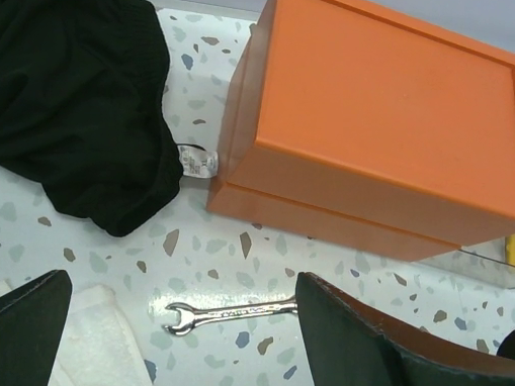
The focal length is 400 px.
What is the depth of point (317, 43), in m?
0.298
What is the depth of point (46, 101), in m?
0.329
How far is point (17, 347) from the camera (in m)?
0.104
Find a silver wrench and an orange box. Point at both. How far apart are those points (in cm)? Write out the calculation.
Silver wrench: pixel (191, 317), depth ~ 35.7 cm
Orange box: pixel (371, 117), depth ~ 28.8 cm
Offset across the image ~ 21.3 cm
Depth offset = 35.7 - 28.8 = 6.9 cm
Straight-line distance = sqrt(offset across the image**2 + depth offset**2) = sqrt(21.3**2 + 6.9**2) = 22.4 cm
